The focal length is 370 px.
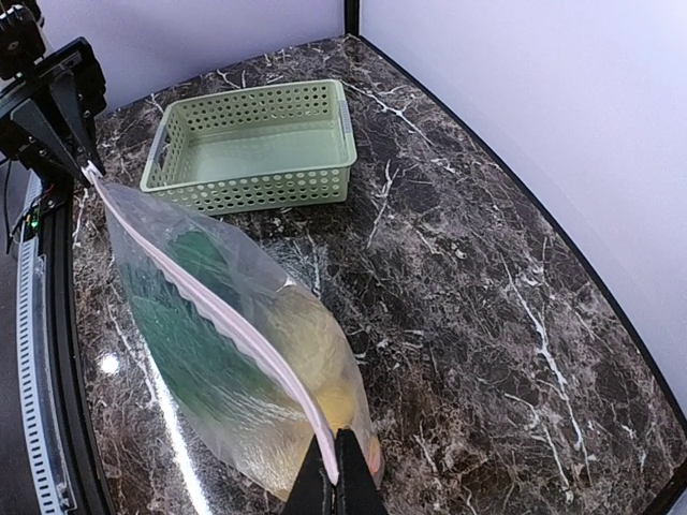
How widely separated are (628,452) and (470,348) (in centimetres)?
27.1

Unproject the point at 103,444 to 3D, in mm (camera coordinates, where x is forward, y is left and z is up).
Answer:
(349, 280, -227)

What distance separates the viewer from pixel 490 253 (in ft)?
1.56

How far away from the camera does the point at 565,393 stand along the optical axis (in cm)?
36.9

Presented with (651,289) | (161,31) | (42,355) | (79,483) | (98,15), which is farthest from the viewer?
(161,31)

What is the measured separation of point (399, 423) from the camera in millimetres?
368

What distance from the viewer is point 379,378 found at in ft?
1.30

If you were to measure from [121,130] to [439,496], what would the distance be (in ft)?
2.71

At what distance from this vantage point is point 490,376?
0.39m

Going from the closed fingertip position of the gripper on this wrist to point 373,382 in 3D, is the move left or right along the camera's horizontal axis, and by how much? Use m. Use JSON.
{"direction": "right", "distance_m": 0.044}

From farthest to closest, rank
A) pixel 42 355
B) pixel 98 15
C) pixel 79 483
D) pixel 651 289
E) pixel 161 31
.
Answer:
pixel 161 31 → pixel 98 15 → pixel 42 355 → pixel 651 289 → pixel 79 483

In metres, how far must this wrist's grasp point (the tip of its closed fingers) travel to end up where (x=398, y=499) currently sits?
0.31

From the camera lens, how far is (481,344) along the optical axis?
16.12 inches

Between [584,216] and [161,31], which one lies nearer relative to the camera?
[584,216]

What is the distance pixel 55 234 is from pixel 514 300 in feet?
2.40

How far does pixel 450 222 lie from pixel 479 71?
0.29 meters

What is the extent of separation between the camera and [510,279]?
453 mm

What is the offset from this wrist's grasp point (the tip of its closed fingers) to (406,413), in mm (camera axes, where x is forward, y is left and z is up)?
(280, -79, -118)

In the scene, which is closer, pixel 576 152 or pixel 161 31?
pixel 576 152

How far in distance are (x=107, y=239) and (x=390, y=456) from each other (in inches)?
19.83

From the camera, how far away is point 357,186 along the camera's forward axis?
21.23 inches

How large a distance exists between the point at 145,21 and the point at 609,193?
0.92m

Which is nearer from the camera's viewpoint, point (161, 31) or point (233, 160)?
point (233, 160)

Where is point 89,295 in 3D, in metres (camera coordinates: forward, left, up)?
(0.455, 0.355, -0.054)

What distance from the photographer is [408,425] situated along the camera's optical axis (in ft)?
1.20

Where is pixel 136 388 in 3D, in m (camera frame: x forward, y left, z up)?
(0.388, 0.241, -0.160)

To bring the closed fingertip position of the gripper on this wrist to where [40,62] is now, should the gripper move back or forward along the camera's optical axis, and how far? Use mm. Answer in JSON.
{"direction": "forward", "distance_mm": 90}
